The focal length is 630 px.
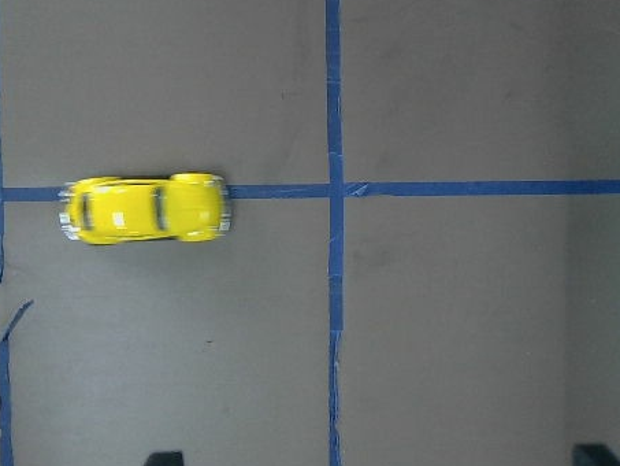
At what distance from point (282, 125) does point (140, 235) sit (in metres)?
0.125

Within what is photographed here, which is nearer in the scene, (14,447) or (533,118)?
(533,118)

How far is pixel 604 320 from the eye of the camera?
1.497 ft

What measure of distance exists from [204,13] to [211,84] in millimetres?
50

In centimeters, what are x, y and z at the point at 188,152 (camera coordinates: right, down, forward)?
(-8.8, -5.8, 45.9)

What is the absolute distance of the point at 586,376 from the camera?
46.0cm

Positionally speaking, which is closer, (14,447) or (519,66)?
(519,66)

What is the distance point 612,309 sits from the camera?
0.456 m

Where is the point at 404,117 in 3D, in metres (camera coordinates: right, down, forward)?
(0.068, -0.083, 0.450)

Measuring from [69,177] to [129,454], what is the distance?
0.686 ft

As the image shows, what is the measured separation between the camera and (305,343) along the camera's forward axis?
466 millimetres

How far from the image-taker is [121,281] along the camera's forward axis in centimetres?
46.8

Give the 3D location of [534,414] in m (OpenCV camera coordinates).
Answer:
(0.166, 0.134, 0.464)

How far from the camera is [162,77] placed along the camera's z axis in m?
0.455

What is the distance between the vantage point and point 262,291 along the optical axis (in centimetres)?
46.5

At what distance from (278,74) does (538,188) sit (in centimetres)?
20.4

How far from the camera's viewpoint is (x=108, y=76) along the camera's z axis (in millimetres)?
456

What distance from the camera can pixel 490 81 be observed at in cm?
44.5

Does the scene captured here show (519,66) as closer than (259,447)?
Yes

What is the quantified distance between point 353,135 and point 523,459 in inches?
10.69

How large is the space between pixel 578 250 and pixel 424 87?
6.39 inches
